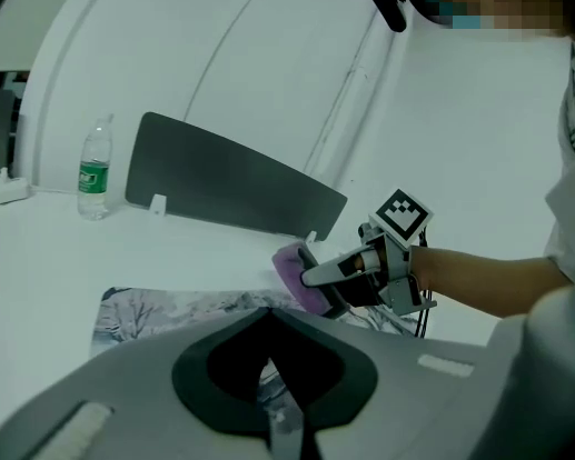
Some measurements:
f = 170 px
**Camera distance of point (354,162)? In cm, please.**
76.2 cm

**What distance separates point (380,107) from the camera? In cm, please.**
69.3 cm

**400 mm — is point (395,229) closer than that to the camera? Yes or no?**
yes

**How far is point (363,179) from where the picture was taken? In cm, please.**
90.5 cm

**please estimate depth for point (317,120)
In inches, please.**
25.1 in

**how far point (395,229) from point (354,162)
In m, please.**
0.688 m

